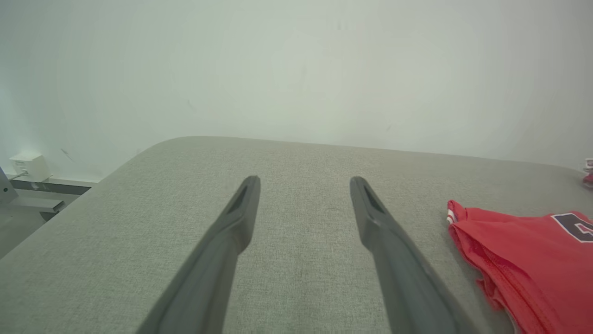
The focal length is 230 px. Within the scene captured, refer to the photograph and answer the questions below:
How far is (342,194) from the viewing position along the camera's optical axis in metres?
0.323

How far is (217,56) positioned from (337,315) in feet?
2.103

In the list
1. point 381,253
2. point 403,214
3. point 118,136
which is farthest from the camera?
point 118,136

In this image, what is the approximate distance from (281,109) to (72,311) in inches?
23.12

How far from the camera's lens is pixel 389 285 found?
0.226 feet

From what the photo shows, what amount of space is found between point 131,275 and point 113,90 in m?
0.661

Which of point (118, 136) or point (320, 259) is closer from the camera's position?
point (320, 259)

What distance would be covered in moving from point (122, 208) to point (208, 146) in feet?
0.697

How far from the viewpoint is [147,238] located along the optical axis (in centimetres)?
24.5

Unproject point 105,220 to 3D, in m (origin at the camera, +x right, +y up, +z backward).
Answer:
(-0.237, -0.054, -0.267)

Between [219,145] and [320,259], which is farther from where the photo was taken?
[219,145]

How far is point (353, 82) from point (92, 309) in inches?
26.00

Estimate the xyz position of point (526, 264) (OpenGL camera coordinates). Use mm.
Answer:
(219, -85, -202)

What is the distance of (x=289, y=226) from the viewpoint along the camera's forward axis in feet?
0.876

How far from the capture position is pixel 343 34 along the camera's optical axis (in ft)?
1.846

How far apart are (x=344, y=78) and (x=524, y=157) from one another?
0.649 metres

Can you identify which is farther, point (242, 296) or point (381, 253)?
point (242, 296)

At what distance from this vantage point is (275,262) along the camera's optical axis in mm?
229

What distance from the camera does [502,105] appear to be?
0.630m

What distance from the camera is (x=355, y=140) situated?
0.694 metres

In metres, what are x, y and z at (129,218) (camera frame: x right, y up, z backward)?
(-0.206, -0.052, -0.269)

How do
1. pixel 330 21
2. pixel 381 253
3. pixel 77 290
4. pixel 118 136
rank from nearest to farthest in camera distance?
pixel 381 253 → pixel 77 290 → pixel 330 21 → pixel 118 136

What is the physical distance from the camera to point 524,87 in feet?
1.984
